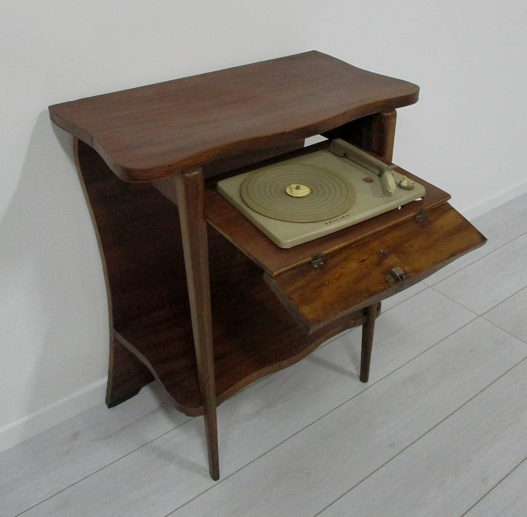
Find the distance between the tapered table leg at x=199, y=298 and the camera.
1.38 m

The lower shelf vs the wooden tabletop, which is nearer the lens?
the wooden tabletop

What is the depth value of the spot at x=16, y=121?
1.40 m

Which is the closer of the two, the turntable platter or the spot at x=18, y=438?
the turntable platter

Measure the turntable platter at x=297, y=207 to the lower shelf at x=234, y=339, straight line.
0.38 m

Estimate how far from the lens the spot at x=71, y=165 is.
1.50 m

3 m: is the spot at x=239, y=378 farther than that from the camera?
nope

